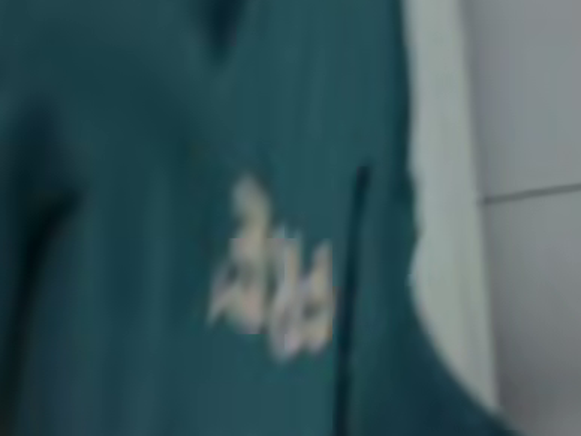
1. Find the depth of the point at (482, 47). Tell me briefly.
Maybe 986 mm.
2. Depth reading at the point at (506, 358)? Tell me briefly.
Looks like 929 mm.
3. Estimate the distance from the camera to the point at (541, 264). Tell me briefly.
Around 932 mm.
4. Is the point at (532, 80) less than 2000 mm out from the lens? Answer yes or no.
Yes
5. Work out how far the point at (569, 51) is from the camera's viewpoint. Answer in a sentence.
The point at (569, 51) sits about 953 mm away.
